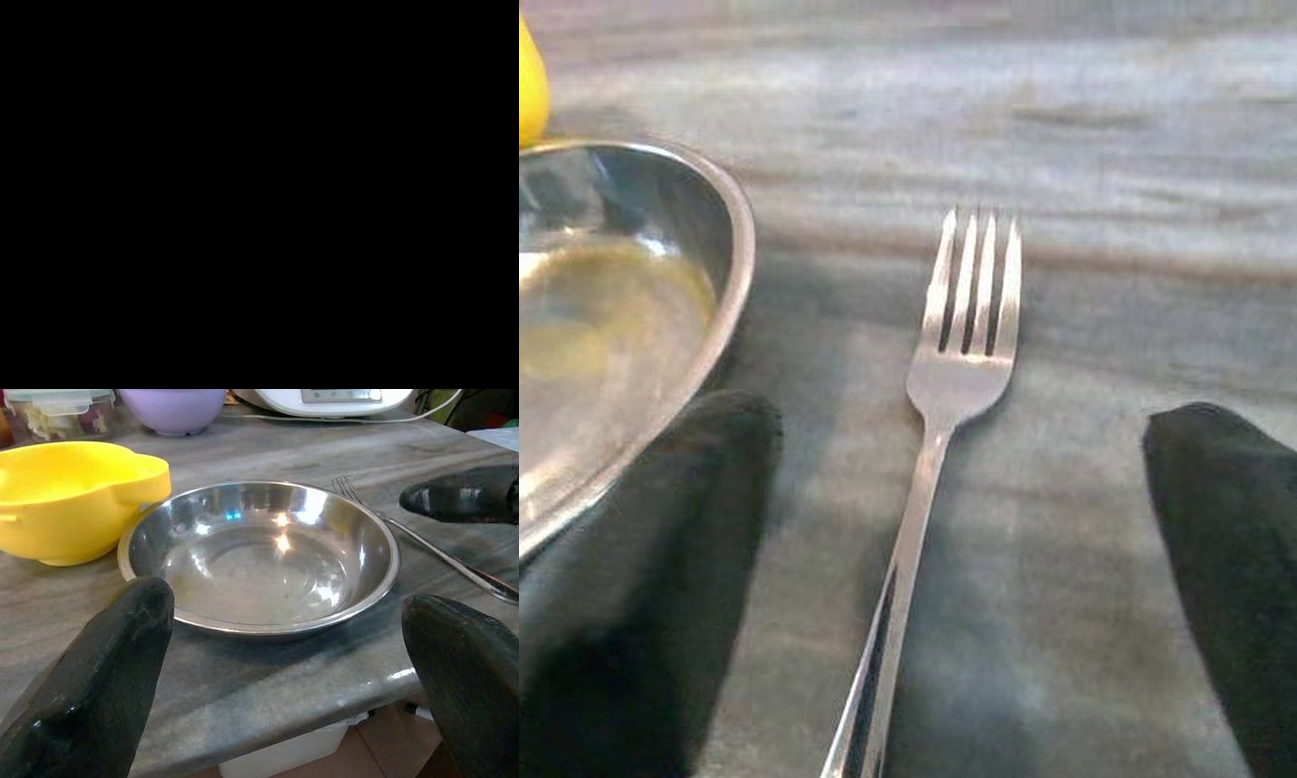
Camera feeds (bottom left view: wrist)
### Please report the distance between the lens and point 466,548. [centimetres] Tell me briefly.
The camera is 25.9 cm from point 466,548.

### Camera distance of the steel bowl at 261,556 in centimetres? Tell me briefly.
I'd say 24.0 cm.

### Estimate the distance between the camera and point 25,585. [centimetres] Tell me briefly.
That's 21.6 cm.

### How far does the camera sit from point 139,700 in centimetres? Tell me briefly.
Its depth is about 7.7 cm.

### How far into the scene is point 149,677, counting from the camera in centimetres? Tell me briefly.
About 8.4 cm.

